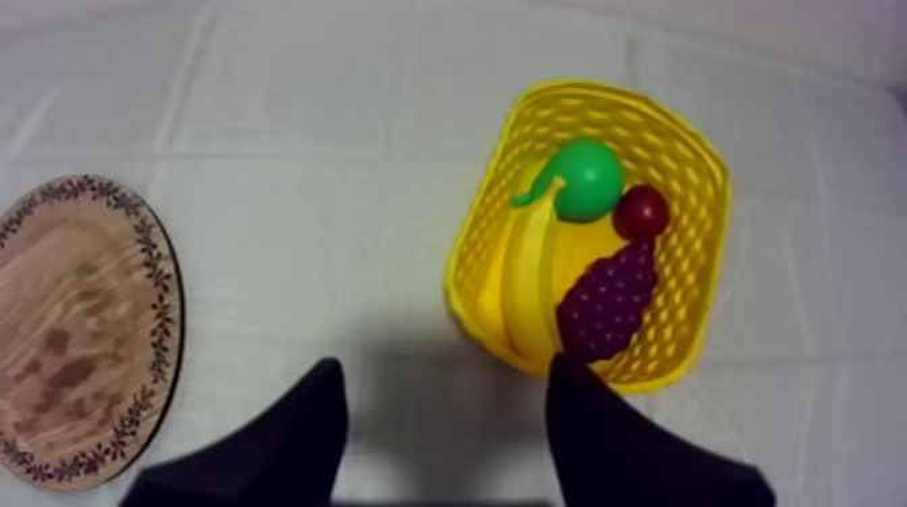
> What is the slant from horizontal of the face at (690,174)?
79 degrees.
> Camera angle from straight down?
17 degrees.
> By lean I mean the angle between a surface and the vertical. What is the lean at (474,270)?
29 degrees.
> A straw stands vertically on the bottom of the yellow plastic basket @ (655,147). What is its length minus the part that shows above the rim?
104 millimeters.
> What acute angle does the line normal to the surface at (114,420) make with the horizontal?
80 degrees.
